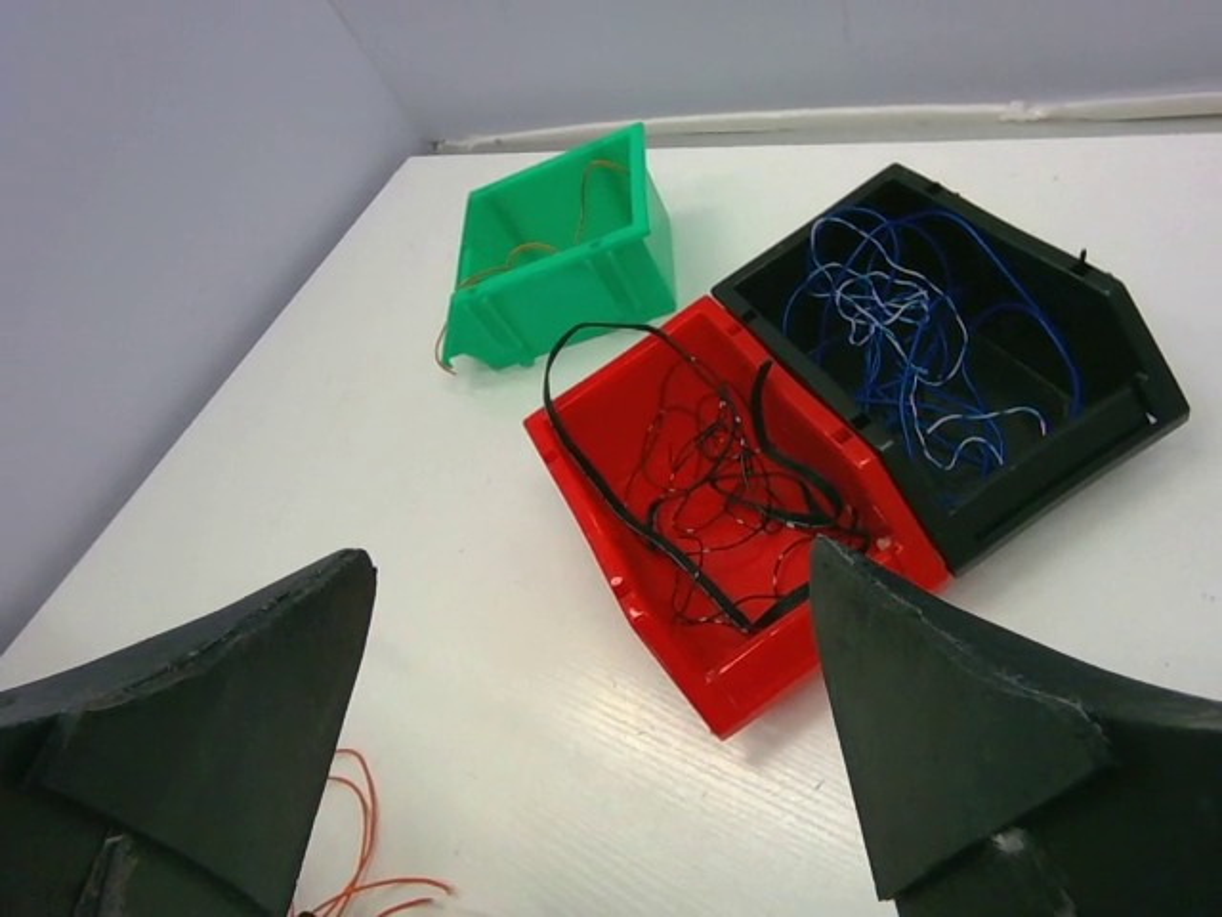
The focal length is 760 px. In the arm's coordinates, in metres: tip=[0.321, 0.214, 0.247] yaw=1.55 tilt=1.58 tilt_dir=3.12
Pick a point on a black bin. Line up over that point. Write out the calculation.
Black bin: at (1121, 402)
Spot straight below the gripper: (827, 837)
Error right in the image ≈ 0.160 m
Error up in the image ≈ 0.138 m
Image right, in the arm's axes = (cos(yaw), sin(yaw)) = (cos(1.55), sin(1.55)) = (0.021, 1.000)
Image up, in the arm's axes = (-sin(yaw), cos(yaw)) = (-1.000, 0.021)
Move = error right × image right + error up × image up = 0.160 × (0.021, 1.000) + 0.138 × (-1.000, 0.021) = (-0.135, 0.163) m
Goal = tip + move = (0.321, 0.214) + (-0.135, 0.163) = (0.186, 0.377) m
Length of the move = √((-0.135)² + 0.163²) = 0.212 m
Lined up already (within 0.02 m)? 0.212 ≥ 0.02, so no
